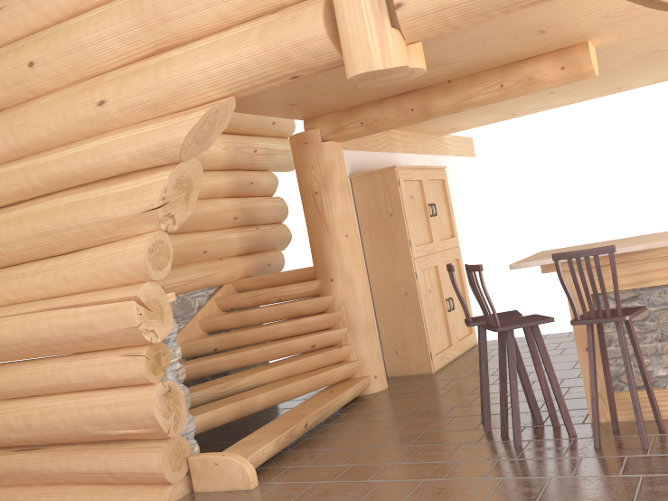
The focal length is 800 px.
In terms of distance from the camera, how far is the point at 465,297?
422 inches

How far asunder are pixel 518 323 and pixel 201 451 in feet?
10.6

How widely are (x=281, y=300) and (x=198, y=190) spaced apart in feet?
10.0

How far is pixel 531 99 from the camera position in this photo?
1069cm

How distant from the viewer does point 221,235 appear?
9.01 meters

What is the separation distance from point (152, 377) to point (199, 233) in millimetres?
3168

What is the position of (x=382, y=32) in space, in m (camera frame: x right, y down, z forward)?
(0.28, -1.27, 4.69)

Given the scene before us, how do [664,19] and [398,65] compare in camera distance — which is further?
[664,19]

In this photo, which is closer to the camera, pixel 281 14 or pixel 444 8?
pixel 444 8

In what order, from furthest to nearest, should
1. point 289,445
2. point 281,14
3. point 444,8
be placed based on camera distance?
point 289,445 > point 281,14 > point 444,8

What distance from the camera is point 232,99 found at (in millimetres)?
5420

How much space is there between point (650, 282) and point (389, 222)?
12.7 feet

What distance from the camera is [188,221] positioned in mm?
8486

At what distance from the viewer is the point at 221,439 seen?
7.62 m

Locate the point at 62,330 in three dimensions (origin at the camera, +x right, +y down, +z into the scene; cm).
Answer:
(-205, 61, 595)

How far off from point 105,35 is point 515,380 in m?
3.81

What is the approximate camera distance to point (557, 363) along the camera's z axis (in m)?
8.50

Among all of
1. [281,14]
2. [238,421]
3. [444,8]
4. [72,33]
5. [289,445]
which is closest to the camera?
[444,8]

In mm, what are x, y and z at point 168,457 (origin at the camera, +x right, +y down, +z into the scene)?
(-1212, 1514, 5797)

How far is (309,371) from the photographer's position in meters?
8.28

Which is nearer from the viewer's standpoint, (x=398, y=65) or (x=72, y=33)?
(x=398, y=65)

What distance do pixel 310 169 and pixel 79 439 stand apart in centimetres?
387

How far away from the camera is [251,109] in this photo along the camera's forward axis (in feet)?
24.7
